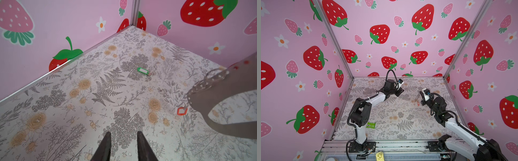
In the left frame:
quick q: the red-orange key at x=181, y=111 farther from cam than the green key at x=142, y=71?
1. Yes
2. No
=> 2. No
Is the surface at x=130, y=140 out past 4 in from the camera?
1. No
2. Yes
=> 2. Yes
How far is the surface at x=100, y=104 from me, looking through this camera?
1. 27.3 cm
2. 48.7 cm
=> 1. 27.3 cm
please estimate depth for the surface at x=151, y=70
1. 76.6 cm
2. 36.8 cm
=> 2. 36.8 cm
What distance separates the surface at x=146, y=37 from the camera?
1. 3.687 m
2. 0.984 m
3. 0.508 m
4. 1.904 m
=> 3. 0.508 m
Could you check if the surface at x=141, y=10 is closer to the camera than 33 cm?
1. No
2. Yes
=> 1. No
